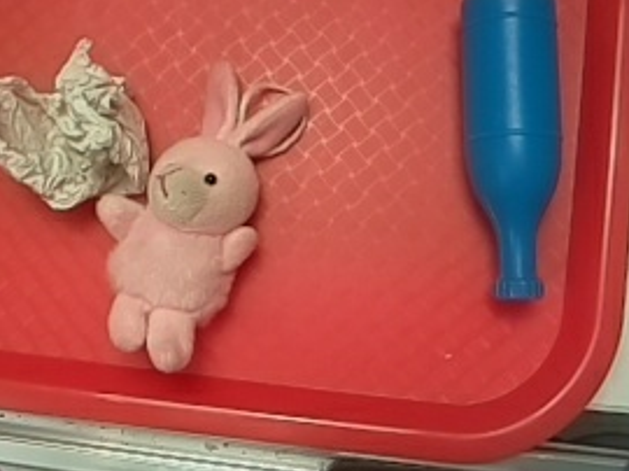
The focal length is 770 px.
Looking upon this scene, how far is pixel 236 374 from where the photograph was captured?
0.28 meters

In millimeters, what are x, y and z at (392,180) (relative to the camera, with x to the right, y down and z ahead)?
(29, -20, 284)

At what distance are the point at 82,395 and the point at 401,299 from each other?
0.12m

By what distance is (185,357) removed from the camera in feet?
0.81

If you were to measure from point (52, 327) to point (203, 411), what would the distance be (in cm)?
6.6

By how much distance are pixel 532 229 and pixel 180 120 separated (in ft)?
0.43

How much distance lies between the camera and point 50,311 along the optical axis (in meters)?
0.28

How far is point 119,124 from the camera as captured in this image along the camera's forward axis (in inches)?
10.15

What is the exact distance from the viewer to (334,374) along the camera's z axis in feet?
0.92

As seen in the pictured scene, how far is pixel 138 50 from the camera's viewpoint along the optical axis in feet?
0.95

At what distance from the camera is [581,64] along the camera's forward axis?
0.28 metres

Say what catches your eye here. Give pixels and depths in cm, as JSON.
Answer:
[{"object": "blue toy bottle", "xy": [511, 124], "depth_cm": 25.8}, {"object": "white paper", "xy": [64, 124], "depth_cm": 25.8}, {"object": "pink plush bunny", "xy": [192, 225], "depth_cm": 25.3}]

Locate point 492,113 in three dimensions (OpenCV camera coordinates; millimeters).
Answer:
(60, -41, 261)

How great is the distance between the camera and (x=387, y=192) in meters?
0.28

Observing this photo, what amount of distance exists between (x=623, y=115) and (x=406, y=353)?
0.375 ft
